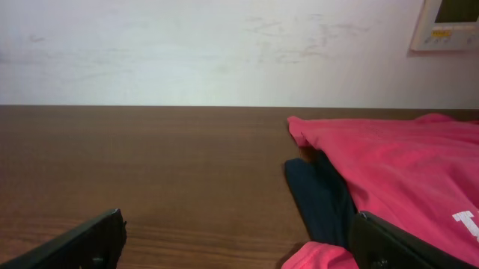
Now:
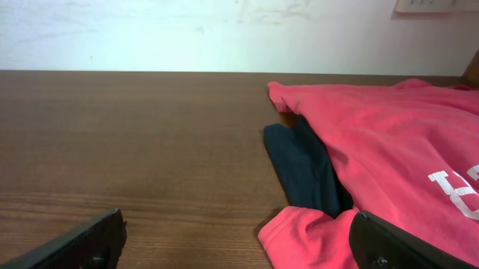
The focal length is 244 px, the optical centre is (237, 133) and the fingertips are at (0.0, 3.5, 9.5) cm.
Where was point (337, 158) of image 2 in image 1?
[357, 194]
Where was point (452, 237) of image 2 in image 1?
out of view
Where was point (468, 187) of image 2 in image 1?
out of view
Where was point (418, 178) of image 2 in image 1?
[442, 218]
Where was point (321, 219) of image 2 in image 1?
[343, 256]
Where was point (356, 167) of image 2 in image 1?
[377, 203]
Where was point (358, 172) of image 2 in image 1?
[379, 209]
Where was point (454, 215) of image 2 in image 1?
out of view
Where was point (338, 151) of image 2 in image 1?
[358, 187]
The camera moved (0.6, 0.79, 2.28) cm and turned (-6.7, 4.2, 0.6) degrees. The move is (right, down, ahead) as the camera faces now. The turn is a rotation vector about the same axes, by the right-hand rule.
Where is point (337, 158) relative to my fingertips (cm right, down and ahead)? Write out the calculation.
Same point in image 1: (357, 194)
Lens distortion: small
Without the rotation = (357, 194) rotated by (6.7, -4.2, -0.6) degrees = (334, 162)
Shift in y = 162 − 158 = 4 px, too small to triangulate
Depth by eye ≈ 30.4 cm
Right of the camera = (x − centre x) × depth ÷ focal length = (337 − 237) × 30.4 ÷ 244 = 12.5 cm
Down from the camera = (y − centre y) × depth ÷ focal length = (158 − 133) × 30.4 ÷ 244 = 3.1 cm
Offset = (right, down, depth) − fingertips = (12.5, 3.1, 30.4) − (0.0, 3.5, 9.5) = (12.5, -0.4, 20.9) cm
Between the fingers? no
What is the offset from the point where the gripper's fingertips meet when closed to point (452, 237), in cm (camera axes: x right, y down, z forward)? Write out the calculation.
Same point in image 1: out of view, so can't triangulate
Depth by eye ≈ 21.1 cm
Right of the camera ≈ 18.8 cm
Down from the camera ≈ 9.1 cm
Offset = (right, down, depth) − fingertips = (18.8, 9.1, 21.1) − (0.0, 3.5, 9.5) = (18.8, 5.6, 11.6) cm
Between the fingers? no
